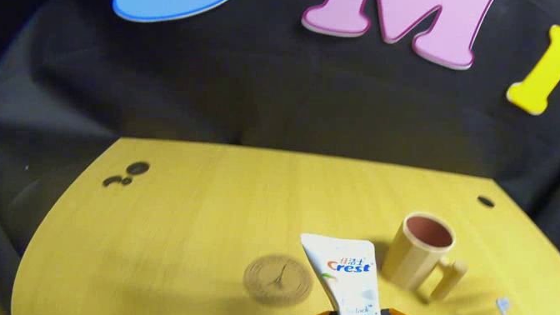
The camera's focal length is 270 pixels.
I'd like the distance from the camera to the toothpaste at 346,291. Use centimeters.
Roughly 11.3 centimeters.
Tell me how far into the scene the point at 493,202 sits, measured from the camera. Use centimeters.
50.9 centimeters.
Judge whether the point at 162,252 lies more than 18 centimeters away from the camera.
yes
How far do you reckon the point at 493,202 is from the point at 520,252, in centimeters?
roughly 20.7 centimeters
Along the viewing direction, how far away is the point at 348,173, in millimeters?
I'd estimate 558 millimeters.
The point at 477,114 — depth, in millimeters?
484 millimeters, roughly.
